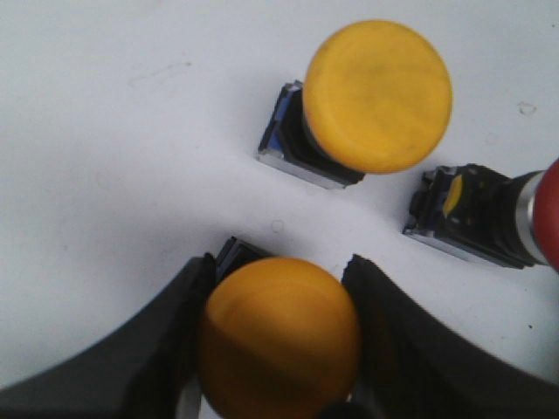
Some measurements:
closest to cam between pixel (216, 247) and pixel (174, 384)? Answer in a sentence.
The closer one is pixel (174, 384).
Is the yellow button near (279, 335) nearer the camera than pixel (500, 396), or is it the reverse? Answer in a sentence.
Pretty sure it's pixel (500, 396).
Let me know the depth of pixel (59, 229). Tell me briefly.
15.8 cm.
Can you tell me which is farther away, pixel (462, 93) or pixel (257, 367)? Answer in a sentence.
It's pixel (462, 93).
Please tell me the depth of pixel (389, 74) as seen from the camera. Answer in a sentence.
I'd estimate 10.5 cm.
